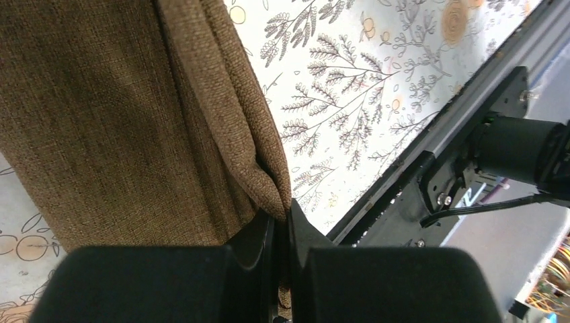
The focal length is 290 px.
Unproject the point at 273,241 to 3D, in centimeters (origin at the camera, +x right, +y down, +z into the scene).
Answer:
(-0.4, 2.5, 9.4)

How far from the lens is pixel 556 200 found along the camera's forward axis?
0.805ft

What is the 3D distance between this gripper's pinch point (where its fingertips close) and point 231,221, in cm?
3.6

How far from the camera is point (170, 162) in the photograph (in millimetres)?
144

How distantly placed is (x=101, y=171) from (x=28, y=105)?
36mm

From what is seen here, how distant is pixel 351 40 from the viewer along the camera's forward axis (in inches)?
7.85

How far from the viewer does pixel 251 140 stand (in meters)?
0.114

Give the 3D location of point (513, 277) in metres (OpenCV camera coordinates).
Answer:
(0.432, 0.215, 0.544)

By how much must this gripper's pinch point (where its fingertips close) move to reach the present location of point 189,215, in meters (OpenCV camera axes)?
(-0.050, 0.009, 0.005)

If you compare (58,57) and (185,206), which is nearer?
(58,57)

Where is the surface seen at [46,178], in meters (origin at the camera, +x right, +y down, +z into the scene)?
(-0.099, 0.006, 0.118)

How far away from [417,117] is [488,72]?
0.120m

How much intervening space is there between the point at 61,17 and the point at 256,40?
89 mm

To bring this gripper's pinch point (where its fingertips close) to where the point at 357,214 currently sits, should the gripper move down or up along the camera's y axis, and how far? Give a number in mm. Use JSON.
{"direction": "down", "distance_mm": 26}

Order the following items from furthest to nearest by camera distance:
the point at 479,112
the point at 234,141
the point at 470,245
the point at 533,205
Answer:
1. the point at 533,205
2. the point at 470,245
3. the point at 479,112
4. the point at 234,141

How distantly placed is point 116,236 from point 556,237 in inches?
33.39

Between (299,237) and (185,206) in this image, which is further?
(185,206)

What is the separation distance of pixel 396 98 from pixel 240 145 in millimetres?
176

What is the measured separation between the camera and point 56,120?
11.6cm

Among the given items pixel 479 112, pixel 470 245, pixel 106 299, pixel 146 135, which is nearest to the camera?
pixel 106 299

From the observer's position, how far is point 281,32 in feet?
0.559

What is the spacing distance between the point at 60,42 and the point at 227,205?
0.103m

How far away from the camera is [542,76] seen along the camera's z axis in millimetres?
376

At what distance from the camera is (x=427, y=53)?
246 millimetres

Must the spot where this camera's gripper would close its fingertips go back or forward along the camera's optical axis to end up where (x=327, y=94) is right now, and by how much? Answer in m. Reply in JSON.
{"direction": "forward", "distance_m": 0.051}

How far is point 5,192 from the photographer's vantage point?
0.401 feet
